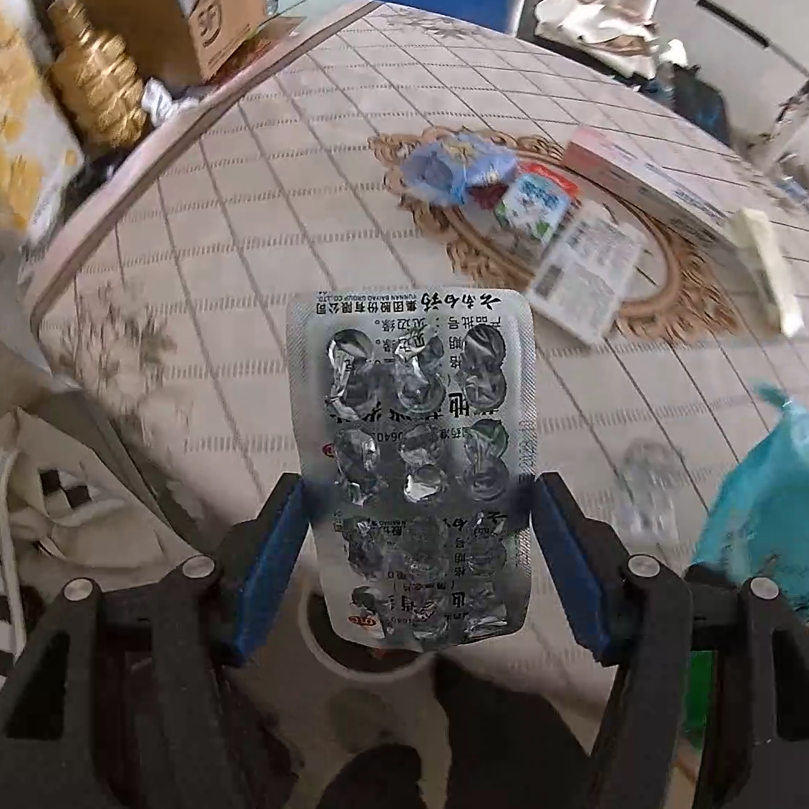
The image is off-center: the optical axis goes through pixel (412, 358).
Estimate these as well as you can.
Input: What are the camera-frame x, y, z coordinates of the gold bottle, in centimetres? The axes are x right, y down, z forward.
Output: (-32.7, -29.0, 27.8)
